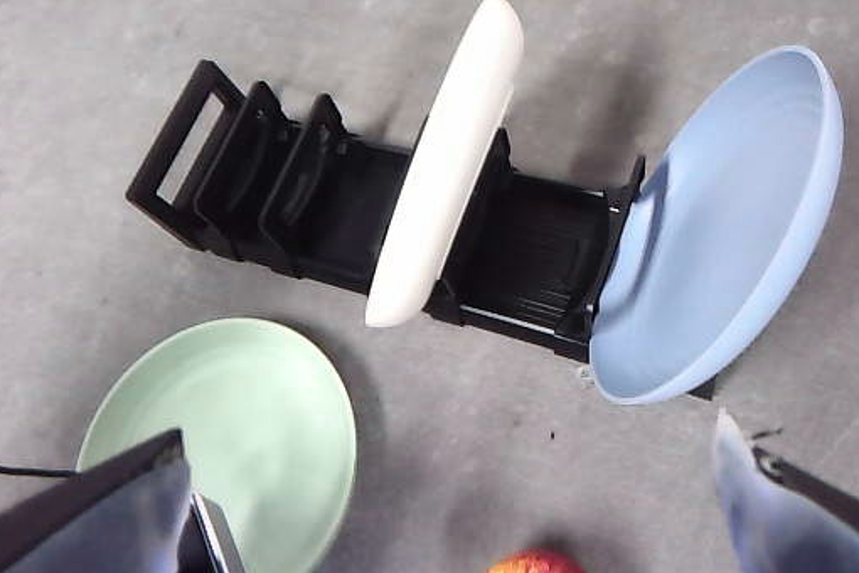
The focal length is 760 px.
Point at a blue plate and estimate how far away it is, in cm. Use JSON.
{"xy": [721, 231], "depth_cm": 42.1}
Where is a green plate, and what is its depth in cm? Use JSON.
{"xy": [256, 400], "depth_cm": 52.3}
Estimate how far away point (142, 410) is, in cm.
52.8
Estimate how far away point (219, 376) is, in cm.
53.4
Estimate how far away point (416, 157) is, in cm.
35.3
